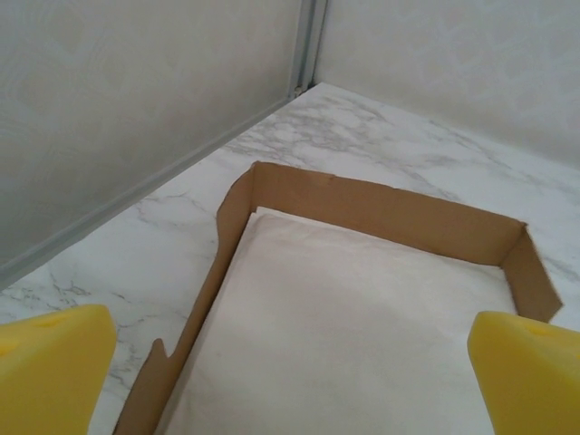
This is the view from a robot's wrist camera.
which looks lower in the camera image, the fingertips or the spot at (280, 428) The spot at (280, 428)
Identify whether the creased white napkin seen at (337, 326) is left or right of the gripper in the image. Right
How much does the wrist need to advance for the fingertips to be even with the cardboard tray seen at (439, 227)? Approximately 162 mm
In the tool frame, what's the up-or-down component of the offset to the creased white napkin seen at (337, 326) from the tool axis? Down 96 mm
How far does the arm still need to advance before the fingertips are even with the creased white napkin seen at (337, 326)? Approximately 90 mm
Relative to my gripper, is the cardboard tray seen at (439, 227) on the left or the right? Right
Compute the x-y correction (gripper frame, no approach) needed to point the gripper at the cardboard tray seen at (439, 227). Right 110 mm, down 66 mm
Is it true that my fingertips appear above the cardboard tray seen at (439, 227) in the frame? No
